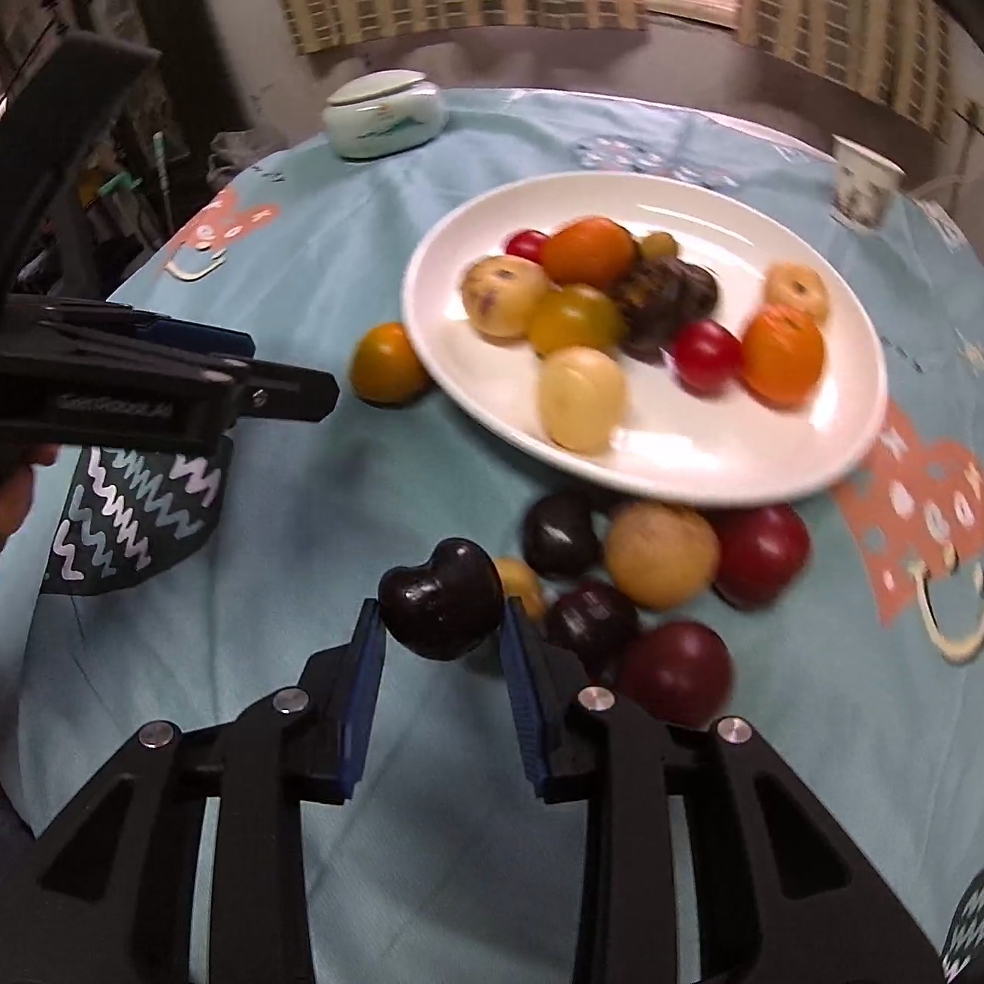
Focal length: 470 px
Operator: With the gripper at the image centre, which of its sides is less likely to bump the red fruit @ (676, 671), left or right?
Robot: left
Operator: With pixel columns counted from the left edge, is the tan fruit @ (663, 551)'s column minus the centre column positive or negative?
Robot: positive
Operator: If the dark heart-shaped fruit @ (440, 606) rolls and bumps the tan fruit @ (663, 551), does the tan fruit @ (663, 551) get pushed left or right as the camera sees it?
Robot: right
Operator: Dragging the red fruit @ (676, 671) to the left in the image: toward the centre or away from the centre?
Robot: toward the centre
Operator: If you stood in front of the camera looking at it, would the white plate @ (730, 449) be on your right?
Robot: no
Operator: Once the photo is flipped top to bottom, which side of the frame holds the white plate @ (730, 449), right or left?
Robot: right
